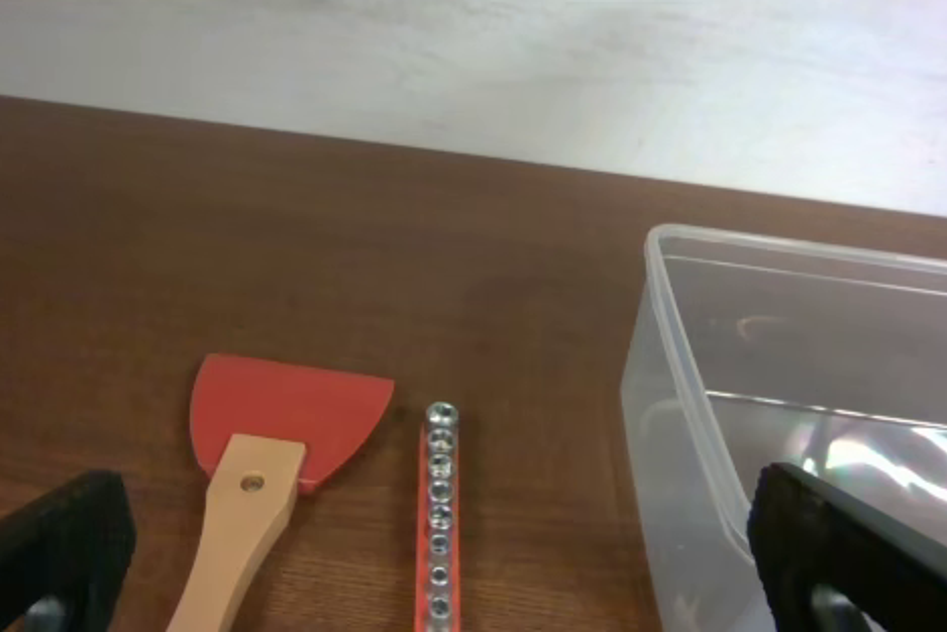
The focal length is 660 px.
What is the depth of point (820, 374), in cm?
35.1
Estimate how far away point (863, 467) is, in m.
0.337
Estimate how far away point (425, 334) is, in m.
0.393
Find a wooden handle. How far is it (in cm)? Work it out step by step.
Position in the image: (253, 481)
Edge pixels: (203, 528), (269, 547)
Apparent span = √((269 - 203)² + (547 - 528)²) = 69 px
Actual span ≈ 2.6 cm
Distance = focal length · actual span / apparent span = 660 · 2.6 / 69 = 24.9 cm
